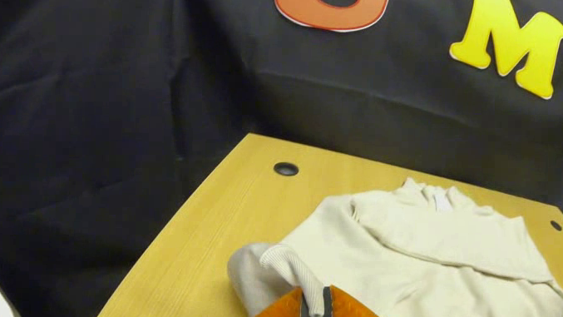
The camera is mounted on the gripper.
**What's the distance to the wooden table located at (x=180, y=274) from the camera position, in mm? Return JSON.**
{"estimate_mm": 287}

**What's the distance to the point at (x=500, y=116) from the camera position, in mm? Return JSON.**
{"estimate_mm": 504}

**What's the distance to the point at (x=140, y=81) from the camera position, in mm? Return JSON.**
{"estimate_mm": 591}

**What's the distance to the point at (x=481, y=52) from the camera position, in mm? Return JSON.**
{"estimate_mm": 449}

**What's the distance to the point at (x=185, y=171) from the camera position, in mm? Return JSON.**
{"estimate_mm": 812}

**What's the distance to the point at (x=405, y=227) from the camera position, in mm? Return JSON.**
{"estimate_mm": 383}

